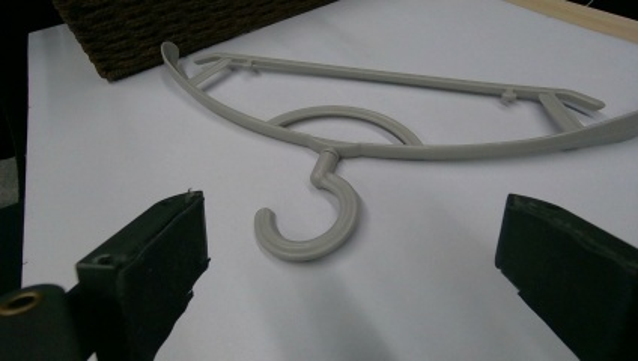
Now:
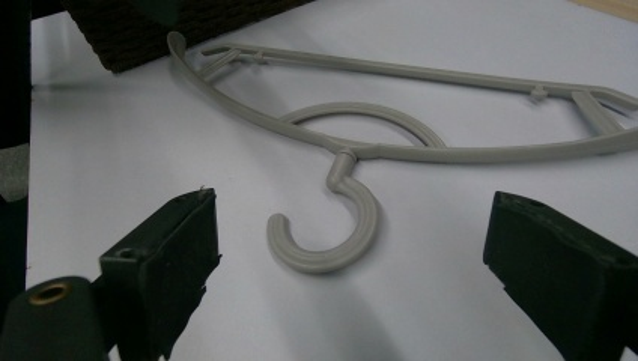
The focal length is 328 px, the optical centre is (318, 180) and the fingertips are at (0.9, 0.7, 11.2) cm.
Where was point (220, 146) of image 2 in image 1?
[211, 148]
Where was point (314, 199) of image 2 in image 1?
[299, 195]
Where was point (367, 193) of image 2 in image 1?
[349, 188]
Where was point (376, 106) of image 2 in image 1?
[359, 108]
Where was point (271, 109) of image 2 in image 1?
[260, 113]
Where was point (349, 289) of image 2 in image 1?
[331, 276]
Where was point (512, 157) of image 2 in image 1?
[484, 153]
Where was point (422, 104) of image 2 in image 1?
[401, 107]
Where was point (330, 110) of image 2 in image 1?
[315, 113]
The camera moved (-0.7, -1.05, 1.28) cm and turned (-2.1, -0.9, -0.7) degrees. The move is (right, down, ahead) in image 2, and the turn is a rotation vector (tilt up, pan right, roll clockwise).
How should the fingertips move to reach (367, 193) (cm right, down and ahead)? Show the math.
Same point in image 1: (349, 188)
Lens distortion: small
With the camera's turn undone = (349, 188) rotated by (2.1, 0.9, 0.7) degrees = (354, 176)
Shift in y = 176 - 193 = -17 px
Pixels from centre = 176 - 180 = -4 px
Depth = (focal length * move down - pixels from centre * move ahead) / shift = (328 * (-1.05) - (-4) * 1.28) / (-17) = (-344.4 - (-5.12)) / (-17) = -339.28 / (-17) = 20.0 cm
Right of the camera = (x - centre x) * depth / focal length = (367 - 318) * 20.0 / 328 = 3.0 cm
Down from the camera = (y - centre y) * depth / focal length = (193 - 180) * 20.0 / 328 = 0.8 cm
Offset = (right, down, depth) - fingertips = (3.0, 0.8, 20.0) - (0.9, 0.7, 11.2) = (2.1, 0.1, 8.8) cm
Would the fingertips close on that exact spot? no
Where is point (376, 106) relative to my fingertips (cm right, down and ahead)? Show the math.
Same point in image 1: (359, 108)
Lens distortion: small, but the point shifts too little to triangulate reliably
Estimated depth: about 25.1 cm
Right of the camera = (x - centre x) * depth / focal length = (376 - 318) * 25.1 / 328 = 4.4 cm
Down from the camera = (y - centre y) * depth / focal length = (106 - 180) * 25.1 / 328 = -5.7 cm
Offset = (right, down, depth) - fingertips = (4.4, -5.7, 25.1) - (0.9, 0.7, 11.2) = (3.5, -6.4, 13.9) cm
Would the fingertips close on that exact spot? no
